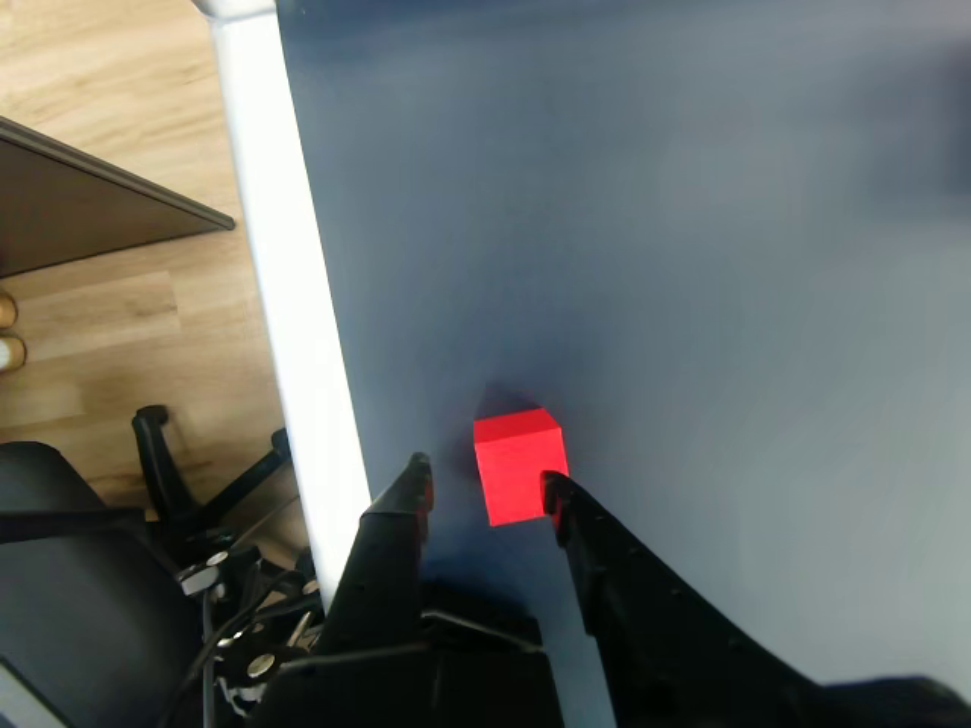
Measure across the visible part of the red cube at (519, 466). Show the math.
Real size ≈ 3.5 cm
Edge pixels: (479, 474), (564, 458)
Apparent size = sqrt((564 - 479)^2 + (474 - 458)^2) = 86 px
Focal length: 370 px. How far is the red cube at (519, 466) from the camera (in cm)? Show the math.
Distance = focal length * real size / apparent size = 370 * 3.5 / 86 = 15.1 cm
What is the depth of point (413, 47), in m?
0.187
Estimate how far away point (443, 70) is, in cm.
18.8
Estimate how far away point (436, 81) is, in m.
0.188
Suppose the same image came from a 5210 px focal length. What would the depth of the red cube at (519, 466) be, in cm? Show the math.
Distance = focal length * real size / apparent size = 5210 * 3.5 / 86 = 212.0 cm
